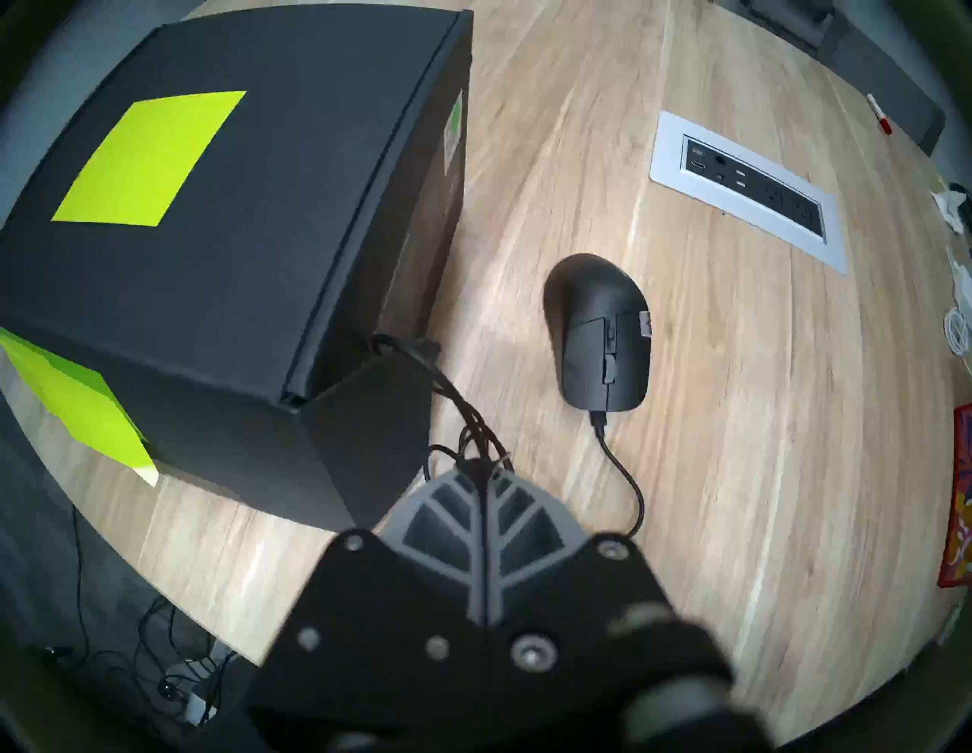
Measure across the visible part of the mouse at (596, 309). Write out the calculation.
Real size ≈ 11.7 cm
Endpoints: (585, 253), (616, 411)
Size in the image = √((616 − 585)² + (411 − 253)²) = 161 px
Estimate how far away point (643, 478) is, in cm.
24.9
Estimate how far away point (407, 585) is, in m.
0.065
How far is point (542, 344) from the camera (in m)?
0.275
